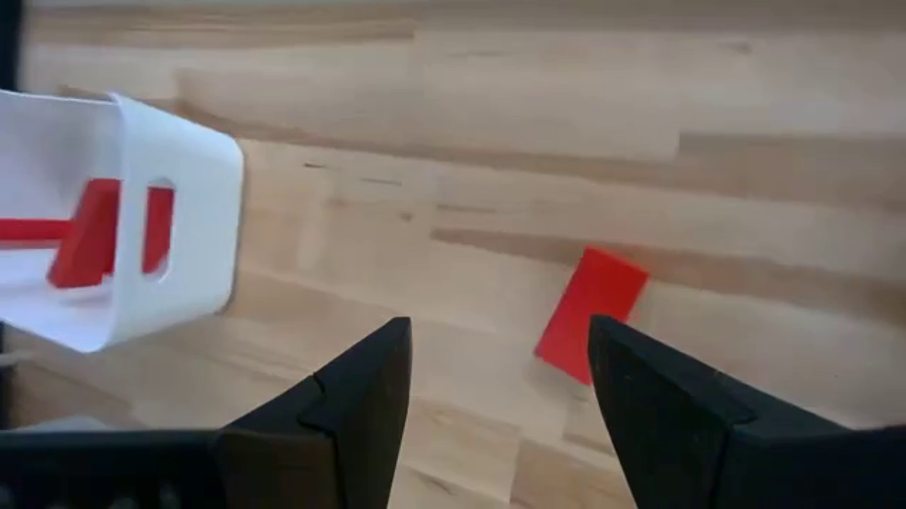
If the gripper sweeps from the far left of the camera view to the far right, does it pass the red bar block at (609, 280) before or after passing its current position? after
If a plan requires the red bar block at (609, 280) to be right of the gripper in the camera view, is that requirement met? yes
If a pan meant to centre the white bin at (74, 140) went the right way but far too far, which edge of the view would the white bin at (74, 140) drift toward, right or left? right
